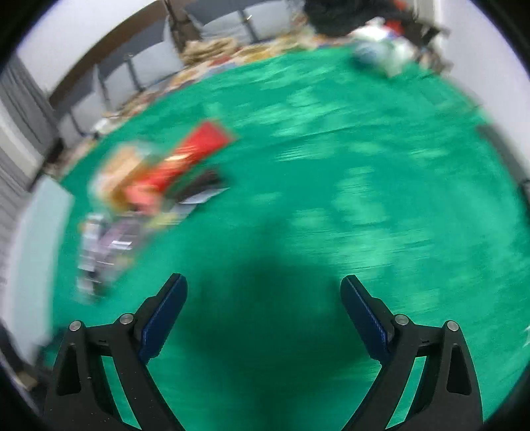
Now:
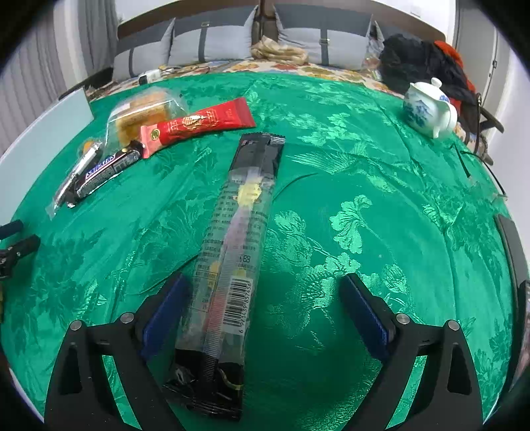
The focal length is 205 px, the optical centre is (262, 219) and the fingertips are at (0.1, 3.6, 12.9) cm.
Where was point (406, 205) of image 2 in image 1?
[395, 159]
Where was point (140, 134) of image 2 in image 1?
[133, 196]
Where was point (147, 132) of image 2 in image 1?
[138, 191]
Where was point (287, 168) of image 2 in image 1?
[279, 171]
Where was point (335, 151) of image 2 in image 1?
[313, 133]
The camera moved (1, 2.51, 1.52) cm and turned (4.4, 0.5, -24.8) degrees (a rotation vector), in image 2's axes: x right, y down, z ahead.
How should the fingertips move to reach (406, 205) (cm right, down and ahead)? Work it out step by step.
Same point in image 1: (395, 159)
Lens distortion: too large to triangulate
Depth by eye ≈ 14.9 cm
Right of the camera ≈ 12.7 cm
Down from the camera ≈ -1.3 cm
Offset = (right, down, depth) - fingertips = (12.7, -1.3, 14.9) - (0.1, 3.6, 12.9) = (12.6, -4.9, 2.0) cm
Between the fingers? no
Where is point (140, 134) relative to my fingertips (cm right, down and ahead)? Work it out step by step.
Same point in image 1: (133, 196)
Lens distortion: too large to triangulate
Depth by eye ≈ 19.4 cm
Right of the camera ≈ -14.3 cm
Down from the camera ≈ -10.0 cm
Offset = (right, down, depth) - fingertips = (-14.3, -10.0, 19.4) - (0.1, 3.6, 12.9) = (-14.4, -13.6, 6.5) cm
Between the fingers? no
